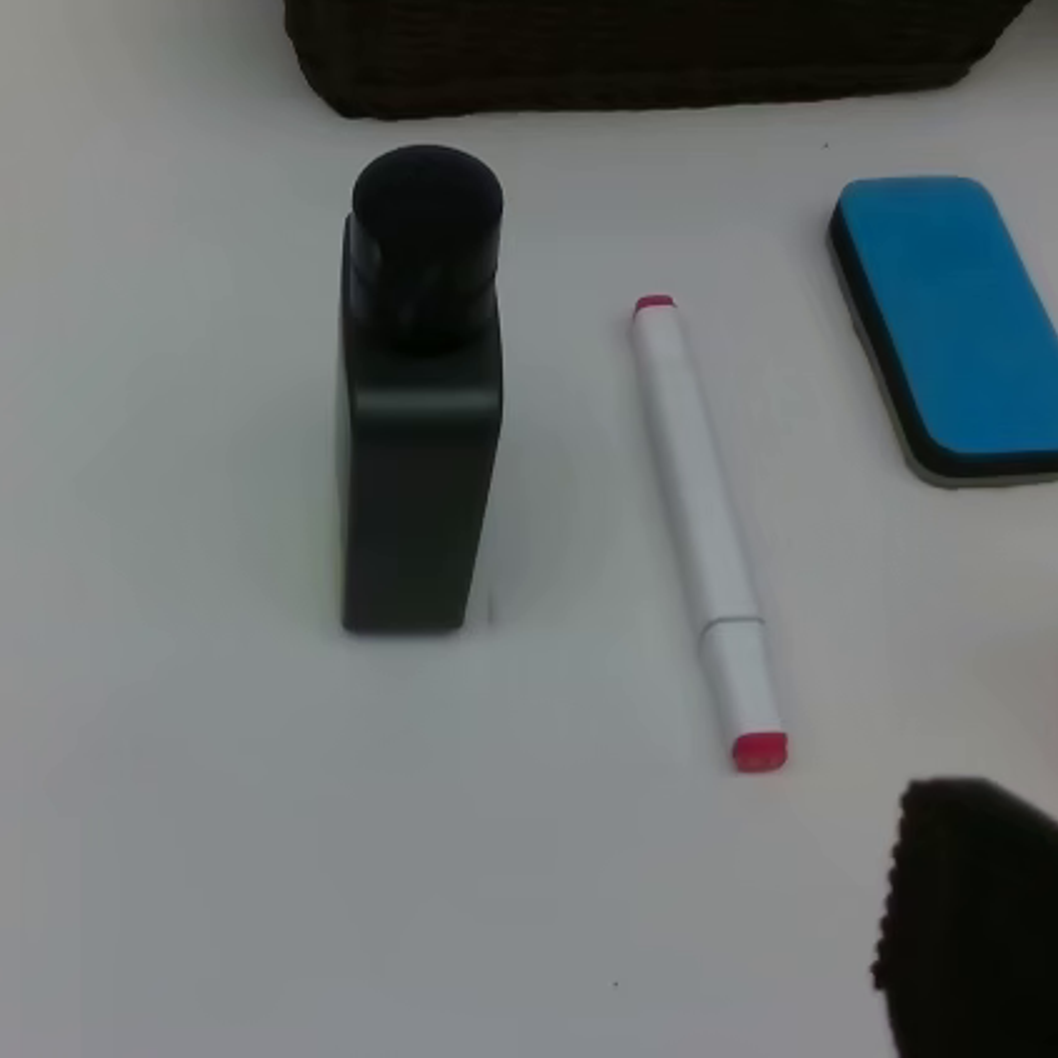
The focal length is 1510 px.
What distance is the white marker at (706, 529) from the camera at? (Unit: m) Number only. 0.421
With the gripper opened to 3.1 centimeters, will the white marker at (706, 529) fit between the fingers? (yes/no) Yes.
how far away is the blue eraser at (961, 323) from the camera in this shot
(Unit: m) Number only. 0.461
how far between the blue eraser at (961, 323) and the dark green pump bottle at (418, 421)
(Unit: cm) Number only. 21.7
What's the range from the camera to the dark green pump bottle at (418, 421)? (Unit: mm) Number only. 332
